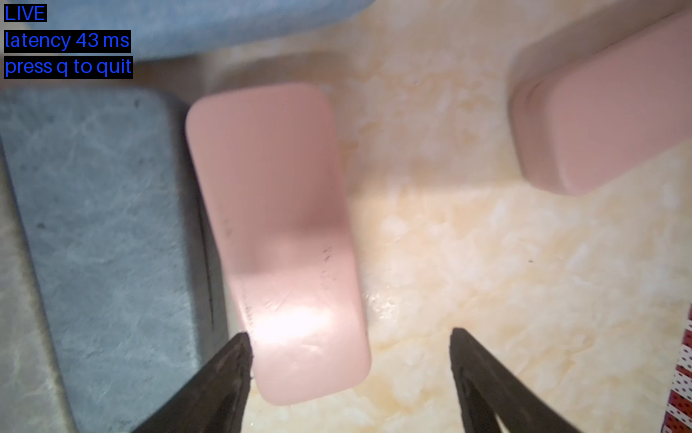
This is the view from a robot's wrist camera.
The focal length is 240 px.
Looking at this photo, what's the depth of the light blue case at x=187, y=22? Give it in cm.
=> 10.2 centimeters
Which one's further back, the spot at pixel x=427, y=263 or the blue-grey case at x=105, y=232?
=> the spot at pixel x=427, y=263
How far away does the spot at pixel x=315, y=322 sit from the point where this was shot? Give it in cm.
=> 13.8 centimeters
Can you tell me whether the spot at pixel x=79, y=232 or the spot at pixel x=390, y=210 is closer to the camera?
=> the spot at pixel x=79, y=232
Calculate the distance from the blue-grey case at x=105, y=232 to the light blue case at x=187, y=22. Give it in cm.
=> 9.4 centimeters
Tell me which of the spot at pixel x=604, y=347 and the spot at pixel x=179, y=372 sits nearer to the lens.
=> the spot at pixel x=179, y=372
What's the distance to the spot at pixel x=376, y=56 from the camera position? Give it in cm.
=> 14.5 centimeters
